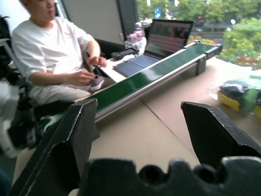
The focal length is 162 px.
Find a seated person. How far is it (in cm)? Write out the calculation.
Location: (52, 57)
Opposite edges: (20, 62), (86, 33)
Span in pixels = √((86 - 20)² + (62 - 33)²) = 72 px
Actual span ≈ 40.7 cm
Depth = focal length × actual span / span in pixels = 162 × 40.7 / 72 = 91.6 cm
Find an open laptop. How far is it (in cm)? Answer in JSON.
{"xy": [163, 41], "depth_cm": 93.9}
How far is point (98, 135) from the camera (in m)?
0.41
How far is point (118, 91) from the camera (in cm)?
44.9
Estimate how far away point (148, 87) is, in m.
0.47
